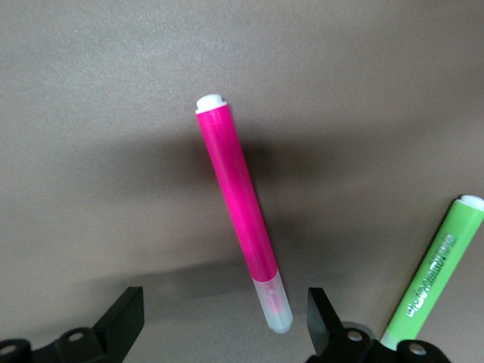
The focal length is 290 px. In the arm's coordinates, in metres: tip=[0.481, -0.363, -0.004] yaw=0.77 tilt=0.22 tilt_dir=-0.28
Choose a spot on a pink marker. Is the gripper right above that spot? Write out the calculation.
Pink marker: pixel (214, 116)
Going straight down, the gripper lands at: (225, 286)
Error right in the image ≈ -0.002 m
Error up in the image ≈ 0.098 m
Image right, in the arm's axes = (cos(yaw), sin(yaw)) = (cos(0.77), sin(0.77)) = (0.718, 0.696)
Image up, in the arm's axes = (-sin(yaw), cos(yaw)) = (-0.696, 0.718)
Move = error right × image right + error up × image up = -0.002 × (0.718, 0.696) + 0.098 × (-0.696, 0.718) = (-0.070, 0.069) m
Target = tip + move = (0.481, -0.363) + (-0.070, 0.069) = (0.411, -0.294) m
Distance to move = √((-0.070)² + 0.069²) = 0.098 m
Lined up (within 0.02 m)? 0.098 ≥ 0.02, so no
